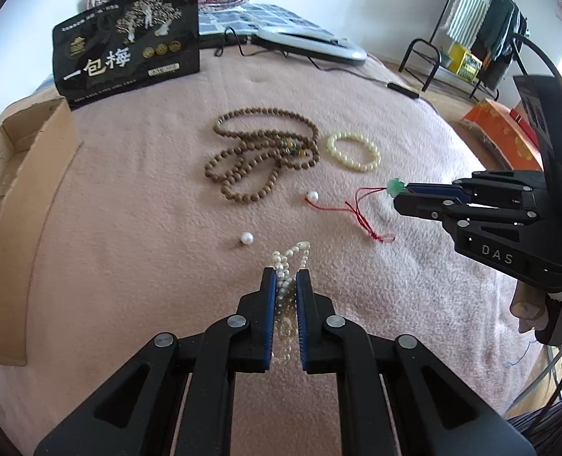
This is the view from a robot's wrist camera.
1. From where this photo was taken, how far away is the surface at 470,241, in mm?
97 mm
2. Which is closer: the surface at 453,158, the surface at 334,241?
the surface at 334,241
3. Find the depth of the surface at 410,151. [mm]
256 mm
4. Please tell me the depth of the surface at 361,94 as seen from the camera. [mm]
316 mm
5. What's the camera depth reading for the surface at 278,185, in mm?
193 mm
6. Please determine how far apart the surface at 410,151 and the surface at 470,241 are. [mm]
200 mm
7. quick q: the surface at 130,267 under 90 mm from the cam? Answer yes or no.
no
